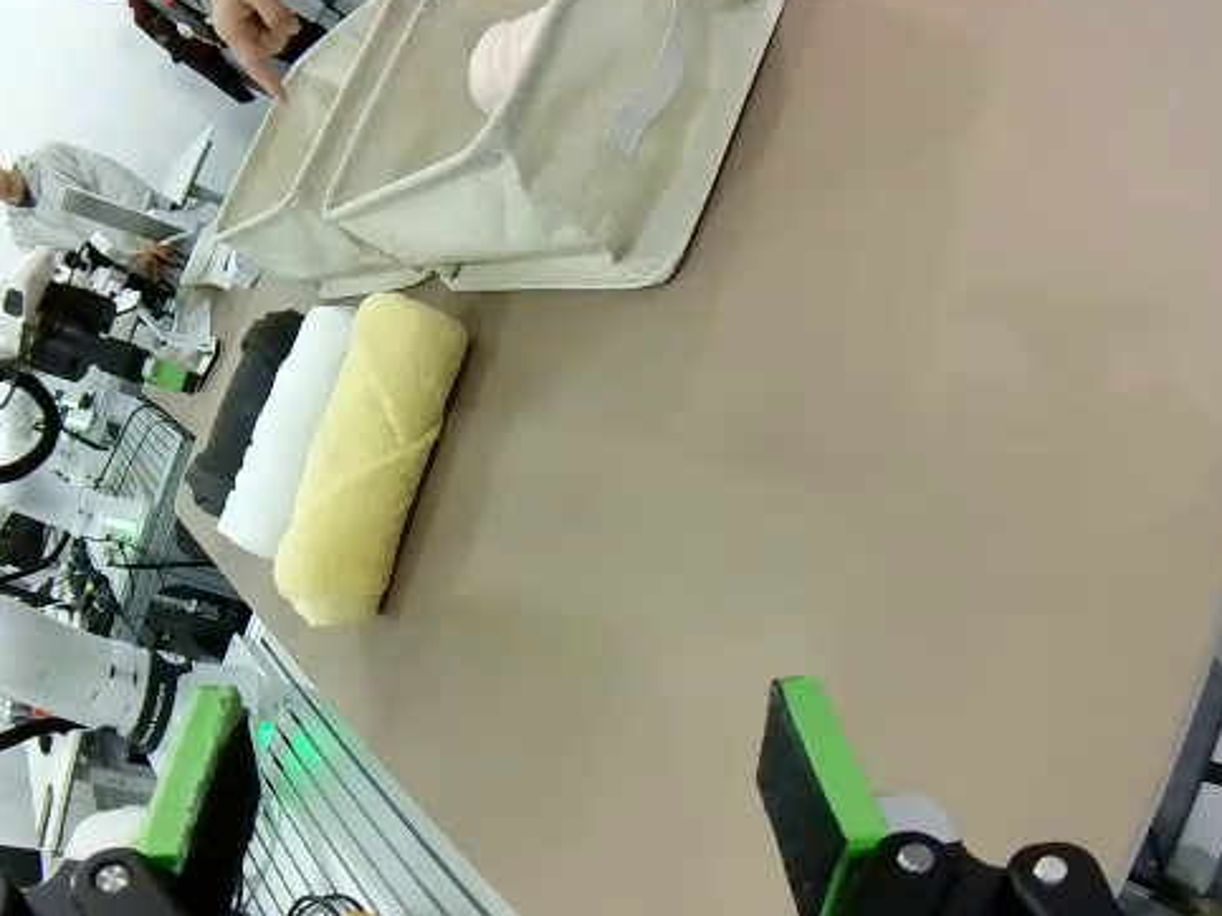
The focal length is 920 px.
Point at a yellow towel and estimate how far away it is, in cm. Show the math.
Pixel: (383, 416)
Edges: (312, 623), (421, 305)
Size in the image = √((421 − 312)² + (623 − 305)²) = 336 px
Physical size ≈ 22.1 cm
Distance from the camera = focal length × physical size ÷ size in the image = 920 × 22.1 ÷ 336 = 60.5 cm
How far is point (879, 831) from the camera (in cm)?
10.2
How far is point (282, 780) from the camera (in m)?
0.97
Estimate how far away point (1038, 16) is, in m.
0.33
